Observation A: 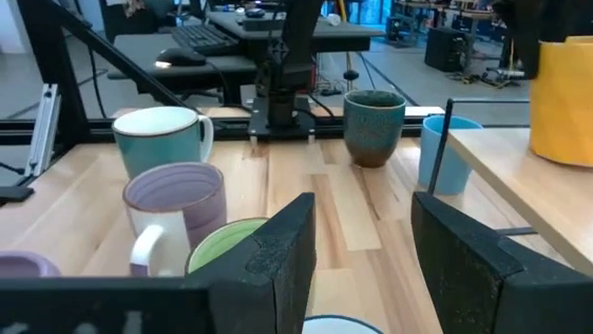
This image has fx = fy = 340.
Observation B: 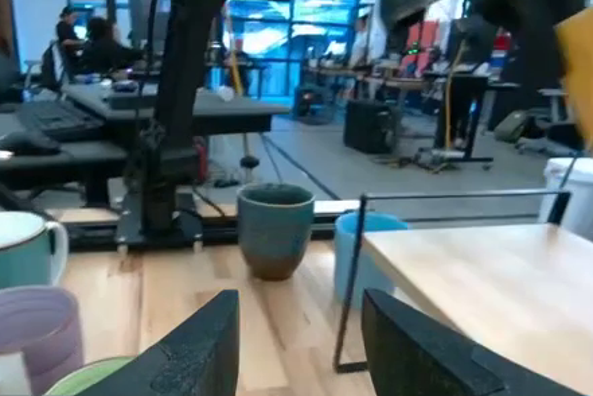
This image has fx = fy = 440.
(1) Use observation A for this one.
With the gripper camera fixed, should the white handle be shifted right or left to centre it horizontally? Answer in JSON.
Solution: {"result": "right"}
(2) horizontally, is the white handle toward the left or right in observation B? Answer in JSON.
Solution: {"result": "left"}
